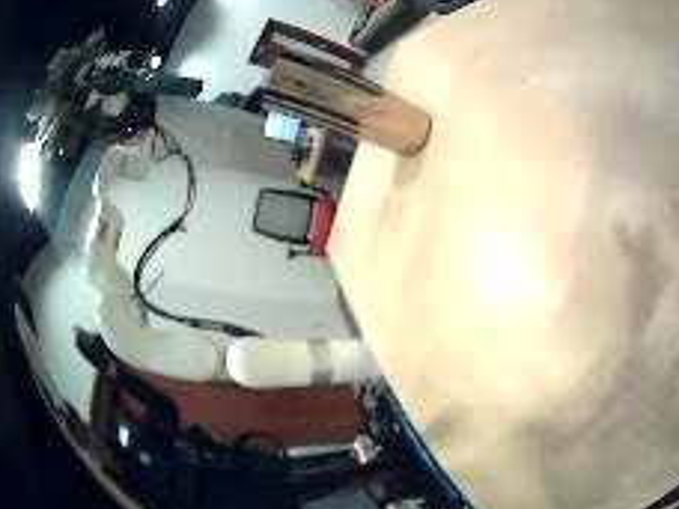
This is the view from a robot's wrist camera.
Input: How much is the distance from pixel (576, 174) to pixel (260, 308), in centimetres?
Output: 241 centimeters
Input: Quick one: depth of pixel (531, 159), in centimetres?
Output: 17 centimeters
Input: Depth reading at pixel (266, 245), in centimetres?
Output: 248 centimeters
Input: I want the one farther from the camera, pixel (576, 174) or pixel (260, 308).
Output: pixel (260, 308)
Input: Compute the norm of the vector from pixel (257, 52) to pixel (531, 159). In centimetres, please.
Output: 412 centimeters
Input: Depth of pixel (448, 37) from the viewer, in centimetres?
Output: 29 centimeters
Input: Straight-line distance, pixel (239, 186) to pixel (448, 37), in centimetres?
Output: 261 centimeters
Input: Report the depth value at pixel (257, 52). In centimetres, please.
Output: 259 centimeters
